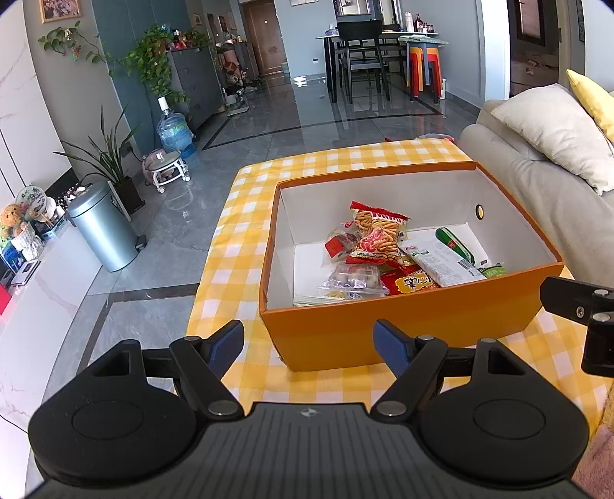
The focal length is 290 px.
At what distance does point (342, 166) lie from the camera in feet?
2.07

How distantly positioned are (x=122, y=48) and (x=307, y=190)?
2.51 meters

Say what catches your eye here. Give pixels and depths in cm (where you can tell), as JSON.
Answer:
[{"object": "green sausage stick", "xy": [455, 244], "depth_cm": 36.0}, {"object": "orange box", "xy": [403, 326]}, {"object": "metal bin", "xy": [102, 227], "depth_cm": 105.7}, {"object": "water jug", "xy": [175, 131]}, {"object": "white packet", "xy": [441, 261], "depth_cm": 33.0}, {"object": "clear bag", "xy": [353, 280]}]

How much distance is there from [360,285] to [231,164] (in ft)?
5.81

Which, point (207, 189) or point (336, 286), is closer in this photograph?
point (336, 286)

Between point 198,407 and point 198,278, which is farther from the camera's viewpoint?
point 198,278

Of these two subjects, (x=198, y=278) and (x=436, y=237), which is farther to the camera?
(x=198, y=278)

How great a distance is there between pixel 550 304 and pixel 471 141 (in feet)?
2.98

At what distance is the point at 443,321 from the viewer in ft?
0.78

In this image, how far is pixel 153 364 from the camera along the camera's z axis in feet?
0.27

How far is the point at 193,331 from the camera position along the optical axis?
0.36 meters

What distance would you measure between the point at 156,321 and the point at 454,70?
3022mm

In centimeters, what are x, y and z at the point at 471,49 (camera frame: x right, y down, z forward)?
(136.4, -173.4, 163.4)

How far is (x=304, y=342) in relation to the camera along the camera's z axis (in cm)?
25.1

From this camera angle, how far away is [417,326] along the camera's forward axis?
23.9 cm

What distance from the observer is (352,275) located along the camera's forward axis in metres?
0.32

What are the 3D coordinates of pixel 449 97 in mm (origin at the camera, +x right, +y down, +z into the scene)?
(1428, -1607, 2327)

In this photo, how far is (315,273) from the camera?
40.2cm
